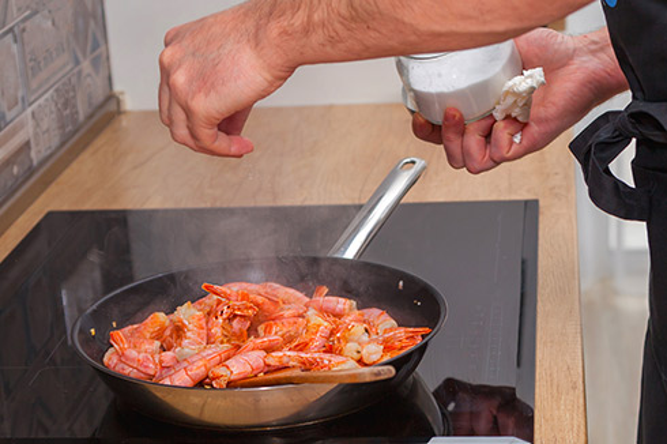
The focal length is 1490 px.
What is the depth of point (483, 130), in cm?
125.9
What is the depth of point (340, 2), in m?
0.973
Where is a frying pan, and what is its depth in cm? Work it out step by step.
Location: (287, 273)
Edge pixels: (105, 382), (429, 283)
Apparent size = √((429 − 105)² + (382 − 283)²) = 339 px
Real size ≈ 26.4 cm
Depth = focal length × real size ÷ apparent size = 1490 × 26.4 ÷ 339 = 116.0 cm
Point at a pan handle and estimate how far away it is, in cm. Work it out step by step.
Location: (377, 209)
Edge pixels: (339, 256), (418, 158)
Apparent size = √((418 − 339)² + (256 − 158)²) = 126 px
Real size ≈ 10.7 cm
Depth = focal length × real size ÷ apparent size = 1490 × 10.7 ÷ 126 = 126.5 cm
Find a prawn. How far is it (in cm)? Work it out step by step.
Location: (238, 368)
Edge pixels: (211, 380), (266, 356)
Apparent size = √((266 − 211)² + (380 − 356)²) = 60 px
Real size ≈ 4.2 cm
Depth = focal length × real size ÷ apparent size = 1490 × 4.2 ÷ 60 = 104.3 cm
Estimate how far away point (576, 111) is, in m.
1.265
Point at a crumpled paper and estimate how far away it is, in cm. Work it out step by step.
Location: (519, 96)
Edge pixels: (501, 119), (539, 68)
Apparent size = √((539 − 501)² + (119 − 68)²) = 64 px
Real size ≈ 5.1 cm
Depth = focal length × real size ÷ apparent size = 1490 × 5.1 ÷ 64 = 118.7 cm
